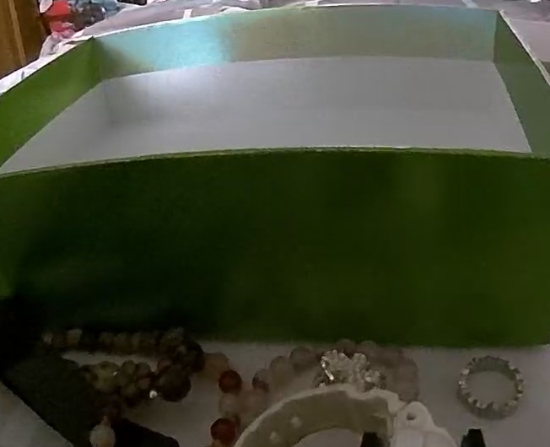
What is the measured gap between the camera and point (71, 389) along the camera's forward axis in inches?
6.29

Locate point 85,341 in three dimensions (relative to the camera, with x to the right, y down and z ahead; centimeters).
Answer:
(-7.8, 4.2, 19.5)

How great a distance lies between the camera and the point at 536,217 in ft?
0.413

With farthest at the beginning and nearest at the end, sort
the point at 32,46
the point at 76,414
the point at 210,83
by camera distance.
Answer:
1. the point at 32,46
2. the point at 210,83
3. the point at 76,414

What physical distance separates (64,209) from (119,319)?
4.8cm

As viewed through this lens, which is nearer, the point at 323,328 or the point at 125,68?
the point at 323,328

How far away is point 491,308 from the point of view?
147mm

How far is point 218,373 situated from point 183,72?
25.0 cm

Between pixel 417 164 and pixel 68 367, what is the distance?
0.132 meters

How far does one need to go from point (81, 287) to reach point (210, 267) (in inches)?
2.26

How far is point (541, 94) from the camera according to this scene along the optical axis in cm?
17.3

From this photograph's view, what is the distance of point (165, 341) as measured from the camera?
17.7 cm

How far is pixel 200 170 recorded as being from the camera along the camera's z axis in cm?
14.6

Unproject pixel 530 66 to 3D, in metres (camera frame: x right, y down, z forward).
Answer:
(0.101, -0.070, 0.193)

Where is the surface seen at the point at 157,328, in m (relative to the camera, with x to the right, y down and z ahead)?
(-0.045, 0.037, 0.190)

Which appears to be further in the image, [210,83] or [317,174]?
[210,83]

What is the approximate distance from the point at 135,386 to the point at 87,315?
0.161ft

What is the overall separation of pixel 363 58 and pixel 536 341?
218 mm

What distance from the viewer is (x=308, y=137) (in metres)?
0.305

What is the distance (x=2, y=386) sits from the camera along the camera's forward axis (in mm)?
188

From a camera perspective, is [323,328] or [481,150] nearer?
[481,150]

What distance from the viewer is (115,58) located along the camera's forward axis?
1.184 feet

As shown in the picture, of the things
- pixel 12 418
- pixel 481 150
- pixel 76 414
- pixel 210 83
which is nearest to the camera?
pixel 481 150
